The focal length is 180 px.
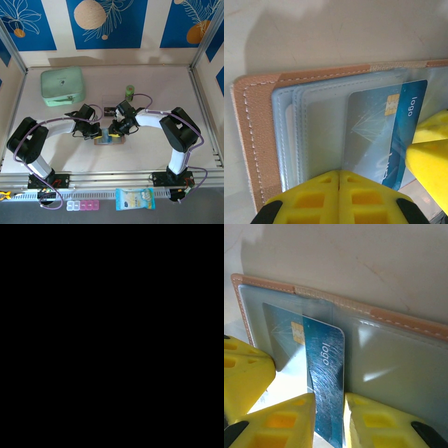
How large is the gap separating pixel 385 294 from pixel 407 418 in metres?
0.045

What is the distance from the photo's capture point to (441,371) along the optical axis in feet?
0.211

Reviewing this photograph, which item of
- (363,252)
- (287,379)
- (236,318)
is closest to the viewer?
(363,252)

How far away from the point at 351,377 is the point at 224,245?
118 millimetres

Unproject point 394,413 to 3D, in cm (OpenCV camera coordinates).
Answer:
(2.2, 2.9, 7.1)

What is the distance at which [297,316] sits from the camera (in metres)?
0.088

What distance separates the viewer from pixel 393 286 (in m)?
0.062

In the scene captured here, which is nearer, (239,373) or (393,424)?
(393,424)

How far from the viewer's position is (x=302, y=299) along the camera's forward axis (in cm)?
8.4

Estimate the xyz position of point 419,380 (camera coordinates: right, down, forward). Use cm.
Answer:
(3.1, 1.7, 7.0)

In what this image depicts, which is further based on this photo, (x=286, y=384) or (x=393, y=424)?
(x=286, y=384)

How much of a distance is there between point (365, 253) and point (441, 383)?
0.171 feet

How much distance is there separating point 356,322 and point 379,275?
0.022 meters

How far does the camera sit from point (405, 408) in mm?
80

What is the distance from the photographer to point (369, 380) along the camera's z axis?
0.280ft

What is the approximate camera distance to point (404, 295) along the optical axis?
0.201 feet

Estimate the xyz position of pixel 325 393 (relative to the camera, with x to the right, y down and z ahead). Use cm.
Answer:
(-0.5, 3.0, 9.6)

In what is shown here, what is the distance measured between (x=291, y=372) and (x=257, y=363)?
21 millimetres

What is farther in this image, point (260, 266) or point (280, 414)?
point (260, 266)

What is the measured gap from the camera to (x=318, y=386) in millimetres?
97

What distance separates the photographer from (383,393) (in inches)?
3.30

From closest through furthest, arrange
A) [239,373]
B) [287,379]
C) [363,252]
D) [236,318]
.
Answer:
[363,252] → [239,373] → [287,379] → [236,318]

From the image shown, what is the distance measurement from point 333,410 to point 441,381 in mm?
55
